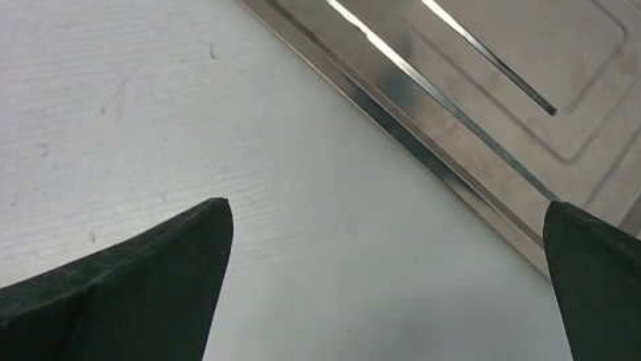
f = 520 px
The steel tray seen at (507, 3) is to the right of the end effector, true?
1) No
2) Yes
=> 2
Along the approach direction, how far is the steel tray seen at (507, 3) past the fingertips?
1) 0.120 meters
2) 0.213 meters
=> 2
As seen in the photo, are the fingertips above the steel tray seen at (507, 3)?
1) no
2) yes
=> 1
